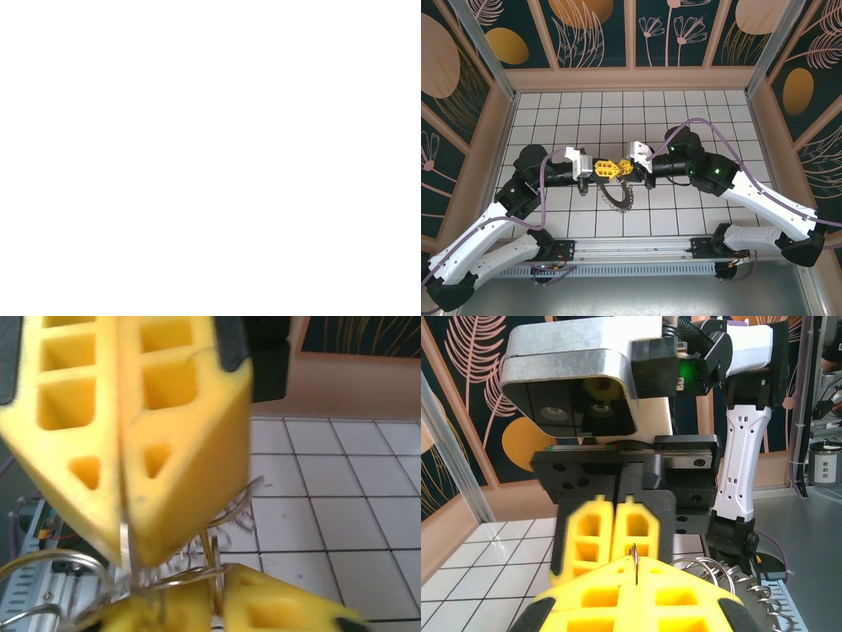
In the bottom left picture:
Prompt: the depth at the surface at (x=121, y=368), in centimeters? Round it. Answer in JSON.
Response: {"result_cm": 6}

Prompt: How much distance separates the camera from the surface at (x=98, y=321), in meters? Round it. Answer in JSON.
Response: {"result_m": 0.07}

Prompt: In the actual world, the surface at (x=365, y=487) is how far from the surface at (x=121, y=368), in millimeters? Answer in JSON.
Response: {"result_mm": 601}

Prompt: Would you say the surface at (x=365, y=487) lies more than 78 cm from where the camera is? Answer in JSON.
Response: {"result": false}

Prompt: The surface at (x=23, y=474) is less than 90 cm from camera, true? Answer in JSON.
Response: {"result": true}

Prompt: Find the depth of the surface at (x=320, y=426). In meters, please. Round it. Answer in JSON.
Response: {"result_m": 0.69}

